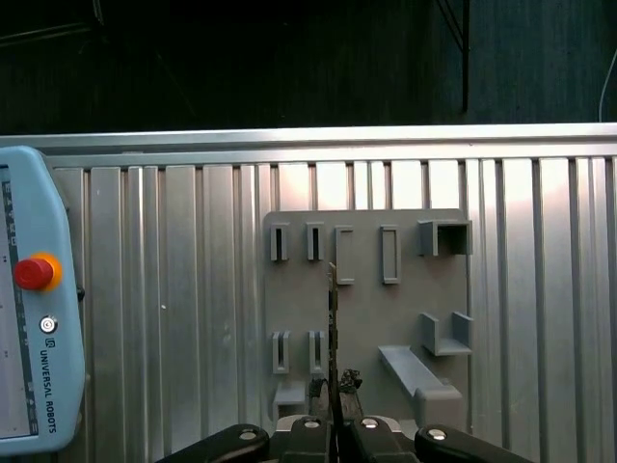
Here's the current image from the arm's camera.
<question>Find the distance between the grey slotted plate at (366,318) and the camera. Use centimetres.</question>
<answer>39.4 cm</answer>
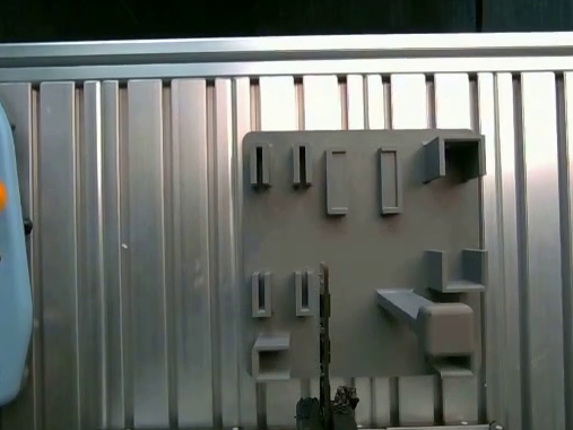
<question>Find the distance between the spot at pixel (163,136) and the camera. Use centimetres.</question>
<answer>40.7 cm</answer>
